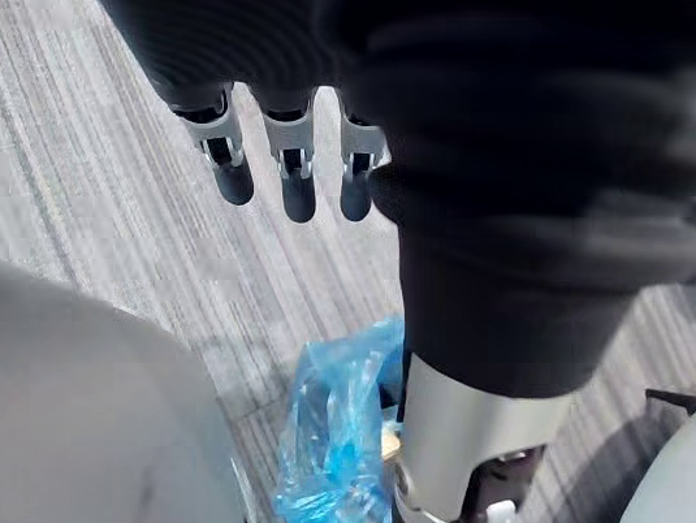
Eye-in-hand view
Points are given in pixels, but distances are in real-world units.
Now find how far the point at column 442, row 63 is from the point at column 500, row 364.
4.8 cm.
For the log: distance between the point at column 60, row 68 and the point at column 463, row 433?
70.4 cm.
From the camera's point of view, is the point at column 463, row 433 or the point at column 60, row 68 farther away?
The point at column 60, row 68.
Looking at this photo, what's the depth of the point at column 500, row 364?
6.6 cm.
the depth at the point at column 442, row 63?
5.1 cm.
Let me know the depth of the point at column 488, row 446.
8.0 cm.
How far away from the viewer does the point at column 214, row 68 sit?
8.9 cm.
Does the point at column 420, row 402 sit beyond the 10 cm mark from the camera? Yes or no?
No.
